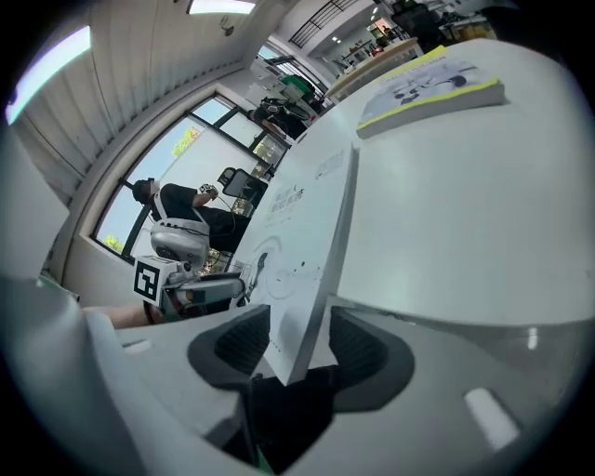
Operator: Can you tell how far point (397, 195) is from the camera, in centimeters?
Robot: approximately 10.1 centimeters
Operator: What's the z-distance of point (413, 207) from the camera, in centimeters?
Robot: approximately 8.7 centimeters
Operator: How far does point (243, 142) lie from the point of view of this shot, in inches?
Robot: approximately 91.0 inches
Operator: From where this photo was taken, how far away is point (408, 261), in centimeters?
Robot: approximately 7.7 centimeters
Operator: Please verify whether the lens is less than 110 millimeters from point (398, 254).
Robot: yes
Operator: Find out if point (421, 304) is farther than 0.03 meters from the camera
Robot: yes
